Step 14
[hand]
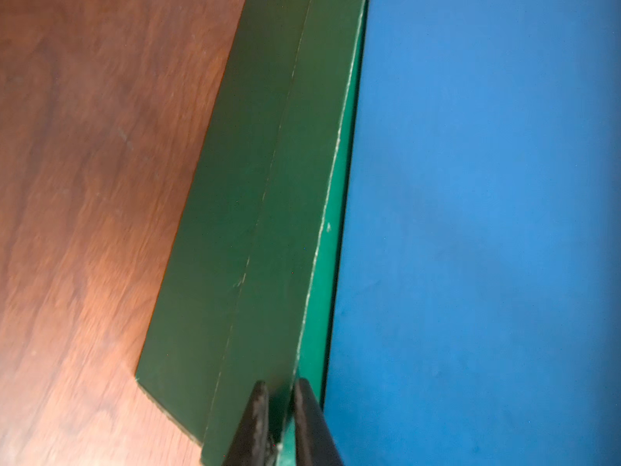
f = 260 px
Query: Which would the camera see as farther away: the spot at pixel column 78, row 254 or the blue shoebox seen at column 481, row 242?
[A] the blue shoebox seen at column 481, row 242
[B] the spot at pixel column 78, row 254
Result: [B] the spot at pixel column 78, row 254
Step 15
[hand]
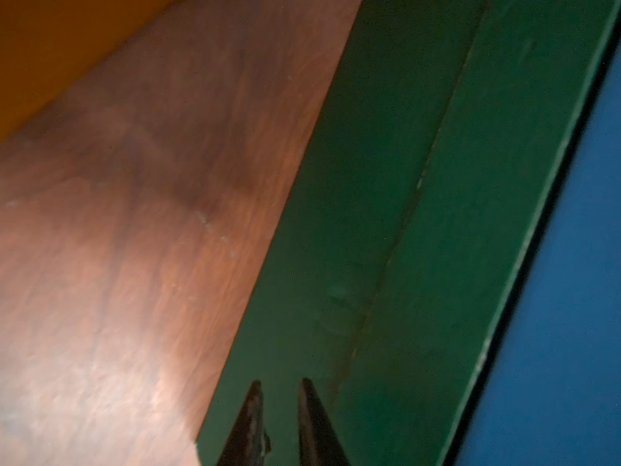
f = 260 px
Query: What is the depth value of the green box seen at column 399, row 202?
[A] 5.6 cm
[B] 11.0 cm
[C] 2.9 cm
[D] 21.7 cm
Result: [B] 11.0 cm
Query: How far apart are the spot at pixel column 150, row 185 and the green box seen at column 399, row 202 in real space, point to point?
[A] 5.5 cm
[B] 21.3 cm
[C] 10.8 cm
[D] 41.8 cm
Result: [C] 10.8 cm
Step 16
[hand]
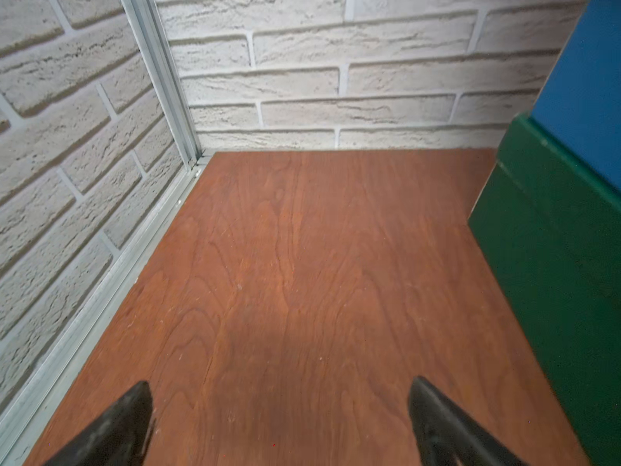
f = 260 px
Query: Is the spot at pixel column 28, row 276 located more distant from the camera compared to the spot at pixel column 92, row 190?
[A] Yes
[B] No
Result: [B] No
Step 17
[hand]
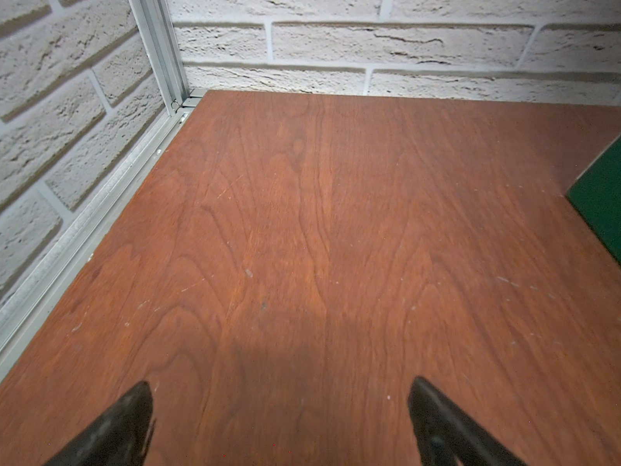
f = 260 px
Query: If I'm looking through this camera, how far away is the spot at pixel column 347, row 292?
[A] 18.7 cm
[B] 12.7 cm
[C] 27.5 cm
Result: [A] 18.7 cm
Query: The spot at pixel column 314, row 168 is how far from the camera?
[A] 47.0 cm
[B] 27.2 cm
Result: [B] 27.2 cm
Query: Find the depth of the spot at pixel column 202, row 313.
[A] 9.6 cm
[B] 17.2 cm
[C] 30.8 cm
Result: [B] 17.2 cm
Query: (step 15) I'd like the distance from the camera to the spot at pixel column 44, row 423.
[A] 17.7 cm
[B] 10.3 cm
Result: [B] 10.3 cm
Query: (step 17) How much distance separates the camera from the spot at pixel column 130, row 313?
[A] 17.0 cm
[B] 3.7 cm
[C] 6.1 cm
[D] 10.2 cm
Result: [A] 17.0 cm
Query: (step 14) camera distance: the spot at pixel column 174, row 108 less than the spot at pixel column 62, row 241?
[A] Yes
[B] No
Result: [B] No
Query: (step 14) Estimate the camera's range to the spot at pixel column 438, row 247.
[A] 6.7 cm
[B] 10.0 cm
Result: [B] 10.0 cm
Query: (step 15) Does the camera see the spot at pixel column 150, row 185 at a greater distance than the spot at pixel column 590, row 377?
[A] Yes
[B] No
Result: [A] Yes
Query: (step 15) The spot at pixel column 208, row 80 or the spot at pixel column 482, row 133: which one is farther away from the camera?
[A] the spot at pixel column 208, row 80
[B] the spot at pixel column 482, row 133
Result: [A] the spot at pixel column 208, row 80
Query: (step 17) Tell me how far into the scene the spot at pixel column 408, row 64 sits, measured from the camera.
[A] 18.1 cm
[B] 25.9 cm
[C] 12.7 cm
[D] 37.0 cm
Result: [D] 37.0 cm
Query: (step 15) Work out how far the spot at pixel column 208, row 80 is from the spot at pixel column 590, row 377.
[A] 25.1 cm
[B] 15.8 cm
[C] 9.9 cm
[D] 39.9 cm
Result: [B] 15.8 cm
